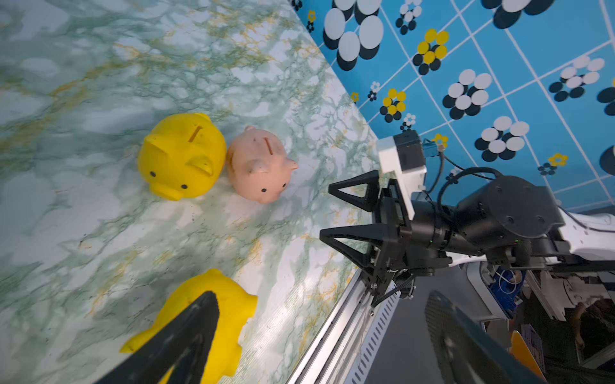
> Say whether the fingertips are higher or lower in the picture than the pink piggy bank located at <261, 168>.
In the picture, the fingertips appear lower than the pink piggy bank located at <261, 168>.
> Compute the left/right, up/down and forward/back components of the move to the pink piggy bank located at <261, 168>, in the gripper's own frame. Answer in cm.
The TCP reaches the pink piggy bank located at <261, 168> after a tool-frame translation of 8.1 cm left, 3.7 cm down and 22.3 cm forward.
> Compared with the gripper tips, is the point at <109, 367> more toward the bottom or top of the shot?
The point at <109, 367> is closer to the bottom edge than the gripper tips.
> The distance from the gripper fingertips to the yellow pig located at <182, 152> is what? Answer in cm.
The distance separating the yellow pig located at <182, 152> from the fingertips is 25.6 cm.
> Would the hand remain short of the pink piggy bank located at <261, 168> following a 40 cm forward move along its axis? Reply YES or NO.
NO
